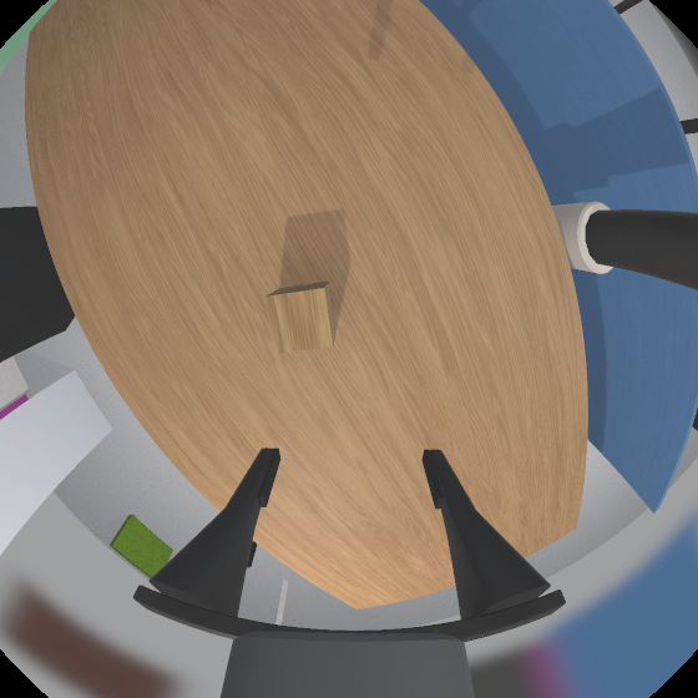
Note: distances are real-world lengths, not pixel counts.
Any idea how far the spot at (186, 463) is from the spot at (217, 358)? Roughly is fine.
About 203 mm.
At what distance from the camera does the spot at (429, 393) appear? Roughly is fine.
The camera is 321 mm from the spot at (429, 393).
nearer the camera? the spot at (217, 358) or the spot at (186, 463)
The spot at (217, 358) is the nearer one.
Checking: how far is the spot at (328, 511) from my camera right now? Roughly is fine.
Estimated at 396 mm.
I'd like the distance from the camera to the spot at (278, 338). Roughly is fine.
That's 246 mm.
